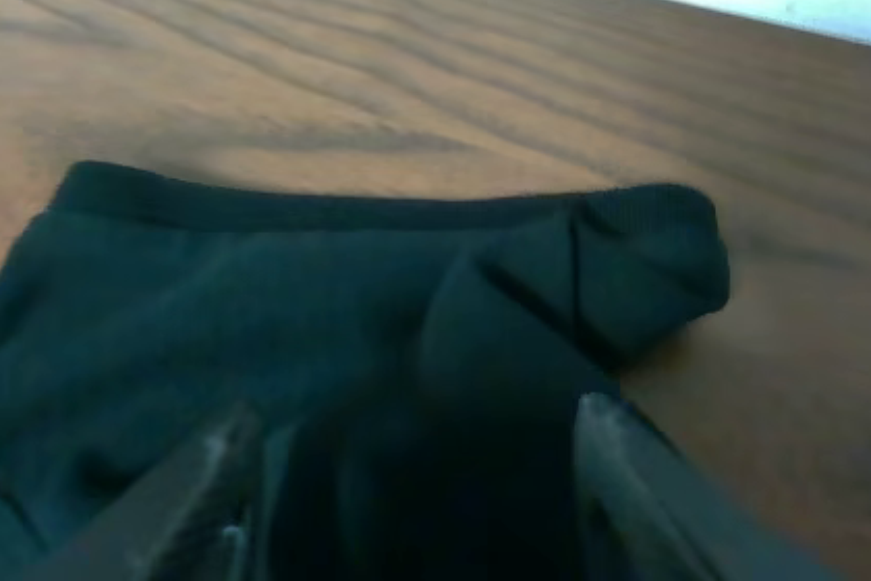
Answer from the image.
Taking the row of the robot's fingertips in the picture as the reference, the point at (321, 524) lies below it.
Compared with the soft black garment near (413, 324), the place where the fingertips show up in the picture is lower.
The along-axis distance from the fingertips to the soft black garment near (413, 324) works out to 38 mm.
